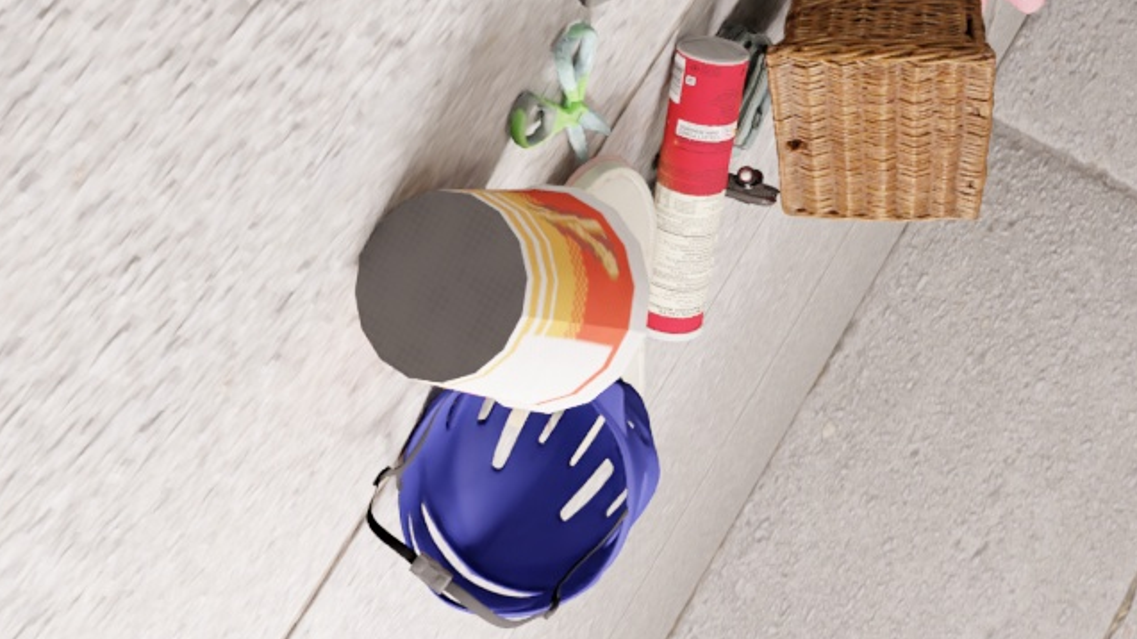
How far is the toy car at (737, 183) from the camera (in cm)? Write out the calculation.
Edges: (650, 165), (779, 193)
Real size across the line of sight ≈ 9.9 cm
Size in pixels = √((779 - 650)² + (193 - 165)²) = 132 px
Focal length ≈ 1640 px
Distance from the camera = focal length × real size / size in pixels = 1640 × 9.9 / 132 = 123.0 cm
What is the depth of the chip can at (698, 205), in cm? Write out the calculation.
Edges: (716, 37), (662, 336)
Real size across the line of sight ≈ 21.4 cm
Size in pixels = √((716 - 662)² + (336 - 37)²) = 304 px
Distance from the camera = focal length × real size / size in pixels = 1640 × 21.4 / 304 = 115.4 cm
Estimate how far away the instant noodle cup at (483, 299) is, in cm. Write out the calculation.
Edges: (354, 295), (647, 295)
Real size across the line of sight ≈ 15.1 cm
Size in pixels = 647 - 354 = 293 px
Distance from the camera = focal length × real size / size in pixels = 1640 × 15.1 / 293 = 84.5 cm
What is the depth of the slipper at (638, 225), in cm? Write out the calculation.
Edges: (579, 166), (644, 391)
Real size across the line of sight ≈ 15.9 cm
Size in pixels = √((644 - 579)² + (391 - 166)²) = 234 px
Distance from the camera = focal length × real size / size in pixels = 1640 × 15.9 / 234 = 111.4 cm
